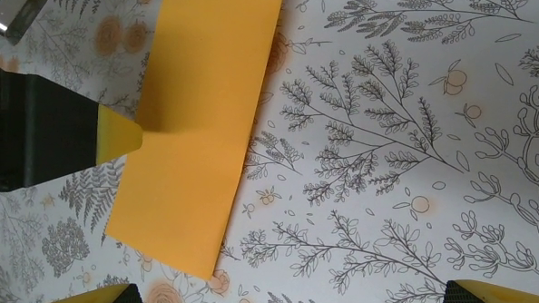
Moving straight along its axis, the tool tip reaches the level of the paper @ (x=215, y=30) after 19.6cm.
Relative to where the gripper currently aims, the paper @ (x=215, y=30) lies 5.2cm left and 5.2cm up.
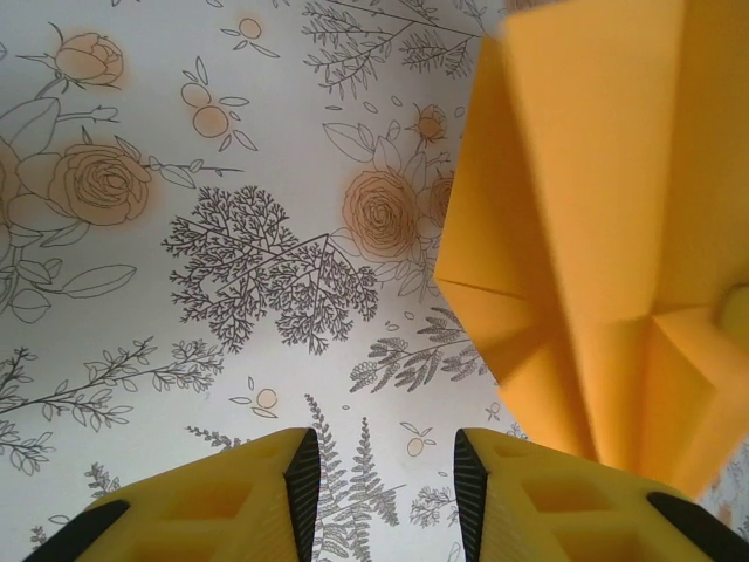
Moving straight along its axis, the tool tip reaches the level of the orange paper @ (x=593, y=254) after 6.0cm.
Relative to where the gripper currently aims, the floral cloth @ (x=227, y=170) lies 5.7cm left and 3.6cm up.
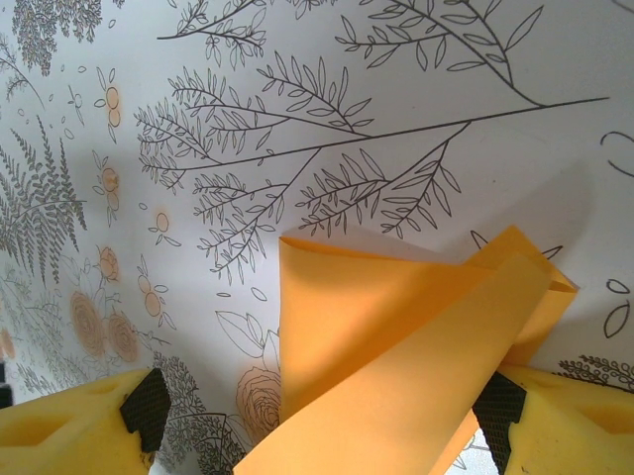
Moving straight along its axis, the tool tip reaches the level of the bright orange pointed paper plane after 1.0cm.
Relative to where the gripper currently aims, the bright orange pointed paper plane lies 2.4cm right and 1.4cm up.
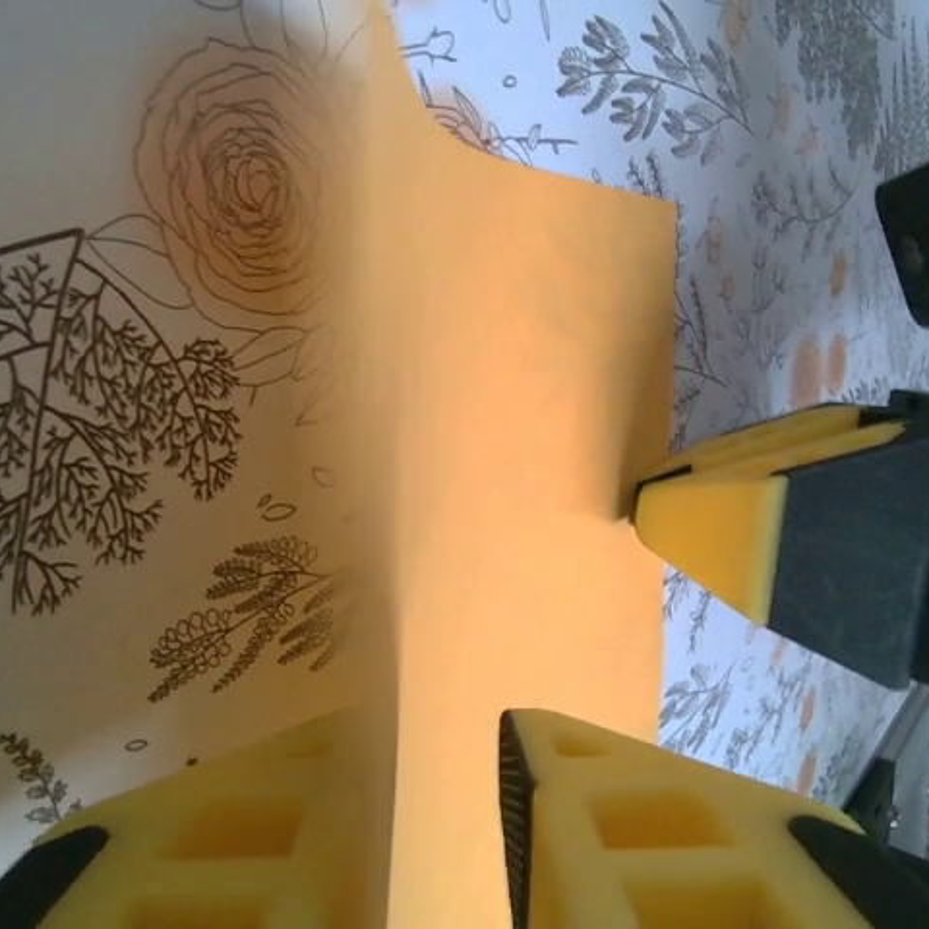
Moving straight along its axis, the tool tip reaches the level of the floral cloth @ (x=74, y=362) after 2.2cm.
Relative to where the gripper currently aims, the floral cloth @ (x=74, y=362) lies 4.7cm left and 4.2cm up.
